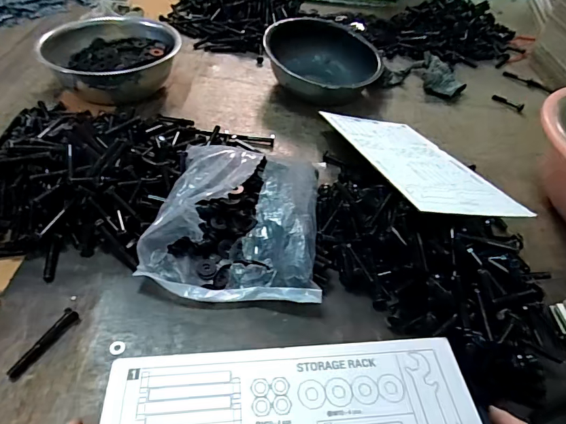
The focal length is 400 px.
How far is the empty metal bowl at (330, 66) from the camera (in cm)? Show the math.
Edge pixels: (269, 61), (382, 61)
True size ~ 23.6 cm
Apparent size = 382 - 269 = 113 px
Depth = focal length * true size / apparent size = 400 * 23.6 / 113 = 83.5 cm
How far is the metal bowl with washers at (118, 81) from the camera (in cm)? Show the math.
Edge pixels: (35, 47), (181, 47)
True size ~ 27.8 cm
Apparent size = 181 - 35 = 146 px
Depth = focal length * true size / apparent size = 400 * 27.8 / 146 = 76.2 cm
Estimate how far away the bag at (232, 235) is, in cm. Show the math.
Edge pixels: (139, 237), (316, 237)
True size ~ 23.1 cm
Apparent size = 316 - 139 = 177 px
Depth = focal length * true size / apparent size = 400 * 23.1 / 177 = 52.2 cm
